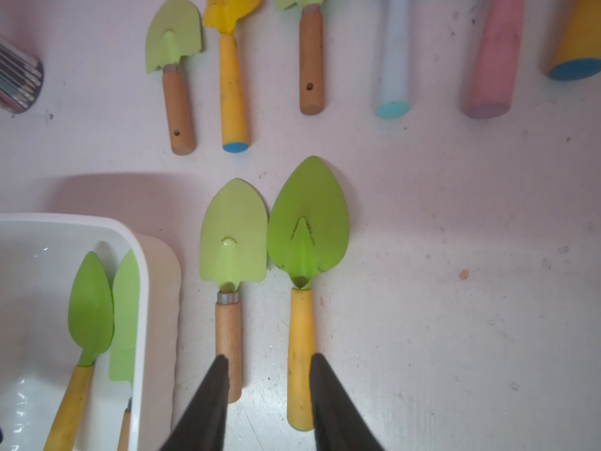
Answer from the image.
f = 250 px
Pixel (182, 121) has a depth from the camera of 244 millimeters.
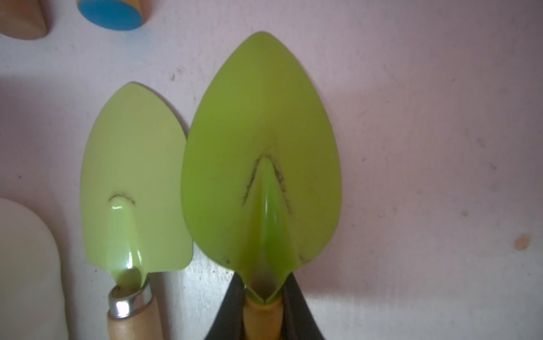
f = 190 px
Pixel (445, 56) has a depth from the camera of 85 millimeters.
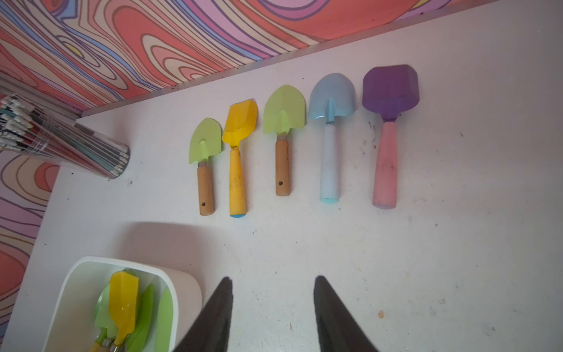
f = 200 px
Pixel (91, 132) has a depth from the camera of 411 millimeters.
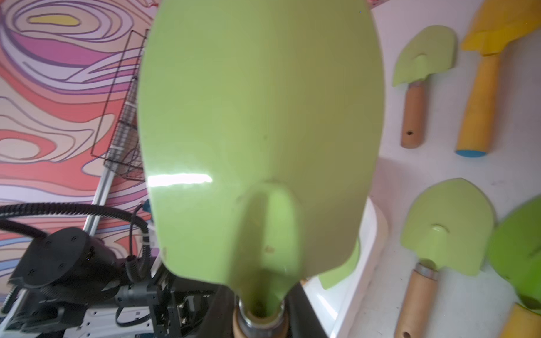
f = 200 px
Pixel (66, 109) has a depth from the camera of 499 millimeters.
